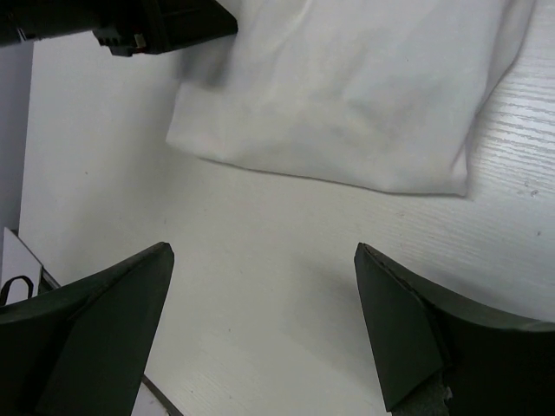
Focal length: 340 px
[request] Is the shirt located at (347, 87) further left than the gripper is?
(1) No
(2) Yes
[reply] (1)
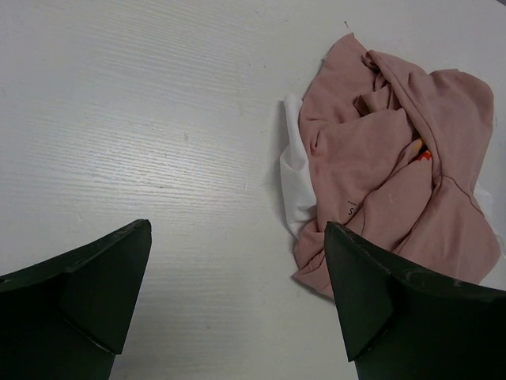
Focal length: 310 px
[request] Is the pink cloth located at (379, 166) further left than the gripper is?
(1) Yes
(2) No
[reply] (2)
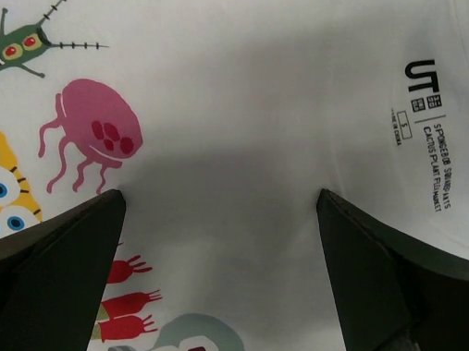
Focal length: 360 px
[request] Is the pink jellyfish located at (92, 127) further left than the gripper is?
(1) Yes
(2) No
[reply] (1)
